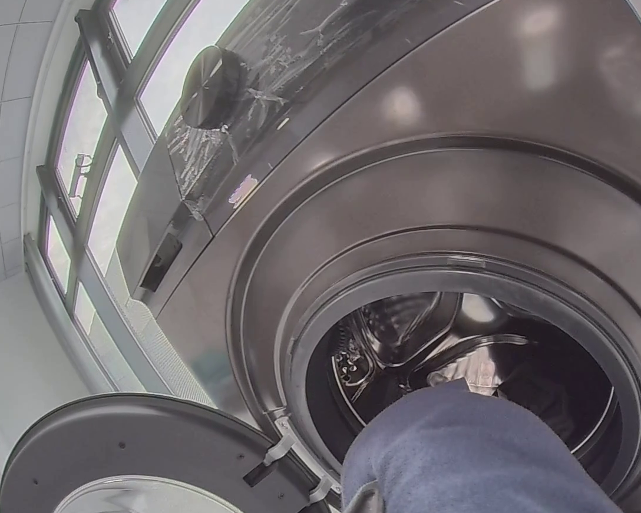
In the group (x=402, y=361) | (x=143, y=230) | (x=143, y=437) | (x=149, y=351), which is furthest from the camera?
(x=149, y=351)

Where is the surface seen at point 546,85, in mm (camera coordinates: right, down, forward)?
(99, -88, 113)

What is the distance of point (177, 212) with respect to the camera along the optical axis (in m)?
0.27

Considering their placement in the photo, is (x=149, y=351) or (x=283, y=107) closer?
(x=283, y=107)

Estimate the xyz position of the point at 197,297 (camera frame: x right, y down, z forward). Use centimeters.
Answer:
(-12.6, 3.8, 30.9)

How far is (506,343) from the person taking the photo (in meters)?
0.41

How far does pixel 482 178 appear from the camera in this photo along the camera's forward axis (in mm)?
148

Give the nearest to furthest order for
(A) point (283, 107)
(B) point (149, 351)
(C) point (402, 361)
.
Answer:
(A) point (283, 107)
(C) point (402, 361)
(B) point (149, 351)

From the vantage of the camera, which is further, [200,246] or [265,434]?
[265,434]

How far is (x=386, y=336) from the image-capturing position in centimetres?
55.7

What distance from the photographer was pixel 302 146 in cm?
19.3

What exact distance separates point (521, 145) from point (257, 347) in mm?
273

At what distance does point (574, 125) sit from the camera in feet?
0.36

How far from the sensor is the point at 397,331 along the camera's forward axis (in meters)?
0.54

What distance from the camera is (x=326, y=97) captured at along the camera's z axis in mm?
174

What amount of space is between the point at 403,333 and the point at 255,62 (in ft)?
1.56

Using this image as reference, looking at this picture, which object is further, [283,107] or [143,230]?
[143,230]

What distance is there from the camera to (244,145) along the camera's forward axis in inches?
8.37

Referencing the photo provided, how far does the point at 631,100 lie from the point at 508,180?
2.95 inches

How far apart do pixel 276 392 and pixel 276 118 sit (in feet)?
0.85

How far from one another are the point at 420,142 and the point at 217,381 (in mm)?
339

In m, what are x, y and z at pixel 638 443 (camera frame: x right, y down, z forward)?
(0.217, 0.121, 0.110)

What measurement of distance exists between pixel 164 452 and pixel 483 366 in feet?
1.60
